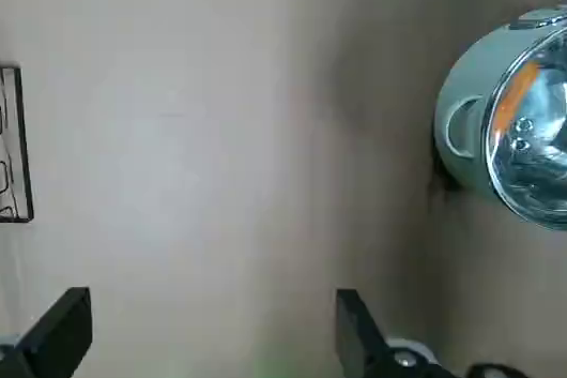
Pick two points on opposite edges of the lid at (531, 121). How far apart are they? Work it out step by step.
Actual size ≈ 19.3 cm
Edge pixels: (531, 48), (531, 220)
Size in the image = 220 - 48 = 172 px
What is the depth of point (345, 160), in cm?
59.8
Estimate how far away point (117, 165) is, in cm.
60.4
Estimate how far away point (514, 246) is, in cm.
62.6
